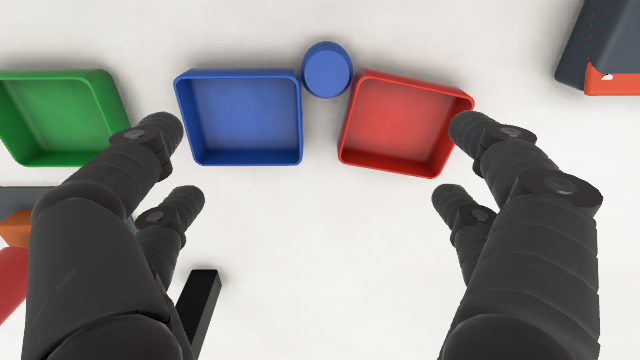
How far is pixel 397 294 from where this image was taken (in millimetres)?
470

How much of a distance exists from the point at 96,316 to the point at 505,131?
118 millimetres

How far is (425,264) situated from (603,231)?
9.36 inches

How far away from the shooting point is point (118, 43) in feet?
0.876

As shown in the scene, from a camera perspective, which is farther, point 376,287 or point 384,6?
point 376,287

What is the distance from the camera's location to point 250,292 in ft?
1.531

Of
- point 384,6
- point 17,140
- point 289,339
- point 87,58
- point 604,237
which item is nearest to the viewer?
point 384,6

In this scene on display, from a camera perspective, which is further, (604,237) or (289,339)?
(289,339)

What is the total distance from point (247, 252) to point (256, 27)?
0.950 ft

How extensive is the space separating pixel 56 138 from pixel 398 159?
0.372 metres

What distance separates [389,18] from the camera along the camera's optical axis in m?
0.257

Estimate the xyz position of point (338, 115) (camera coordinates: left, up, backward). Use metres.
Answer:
(-0.019, 0.067, -0.305)

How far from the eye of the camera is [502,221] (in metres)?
0.067

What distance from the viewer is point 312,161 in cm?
33.5

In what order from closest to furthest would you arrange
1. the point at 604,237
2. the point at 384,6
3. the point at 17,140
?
the point at 384,6
the point at 17,140
the point at 604,237

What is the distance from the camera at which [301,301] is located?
48.0cm

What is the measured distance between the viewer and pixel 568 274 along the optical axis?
5.0cm

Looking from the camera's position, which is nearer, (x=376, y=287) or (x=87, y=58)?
(x=87, y=58)

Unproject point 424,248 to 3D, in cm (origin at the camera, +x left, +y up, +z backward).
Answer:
(-14.8, -9.7, -41.3)

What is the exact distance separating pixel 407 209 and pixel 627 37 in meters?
0.244

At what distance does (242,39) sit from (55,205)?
0.240 m

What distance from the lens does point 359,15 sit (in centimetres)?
25.5

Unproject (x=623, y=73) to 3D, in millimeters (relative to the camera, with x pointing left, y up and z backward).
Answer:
(-248, 87, -239)
